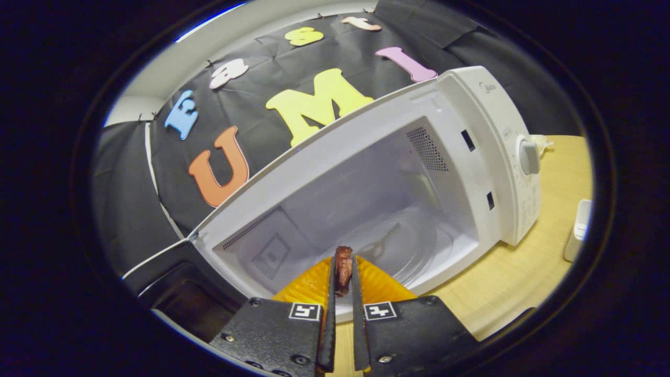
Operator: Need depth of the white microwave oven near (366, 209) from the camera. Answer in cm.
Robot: Roughly 42.3 cm from the viewpoint.
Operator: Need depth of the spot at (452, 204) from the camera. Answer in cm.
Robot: Roughly 17.0 cm from the viewpoint.
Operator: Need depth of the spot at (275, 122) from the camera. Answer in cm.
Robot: Roughly 55.3 cm from the viewpoint.
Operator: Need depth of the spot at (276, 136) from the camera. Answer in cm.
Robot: Roughly 55.4 cm from the viewpoint.
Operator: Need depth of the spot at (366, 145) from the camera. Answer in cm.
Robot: Roughly 11.8 cm from the viewpoint.
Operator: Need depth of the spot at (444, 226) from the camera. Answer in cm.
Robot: Roughly 22.0 cm from the viewpoint.
